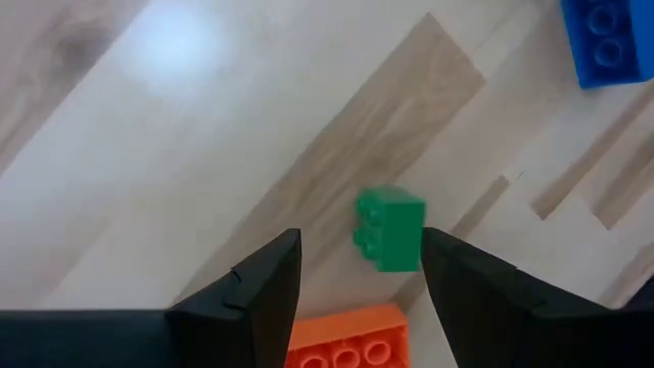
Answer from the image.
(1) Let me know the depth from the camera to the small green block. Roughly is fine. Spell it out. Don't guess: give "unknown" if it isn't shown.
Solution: Six inches.
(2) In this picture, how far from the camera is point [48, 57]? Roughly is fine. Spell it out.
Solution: Five inches.
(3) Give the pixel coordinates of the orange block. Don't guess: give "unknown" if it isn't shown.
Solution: [347, 337]
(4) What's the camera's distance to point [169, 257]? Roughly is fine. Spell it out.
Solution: Six inches.
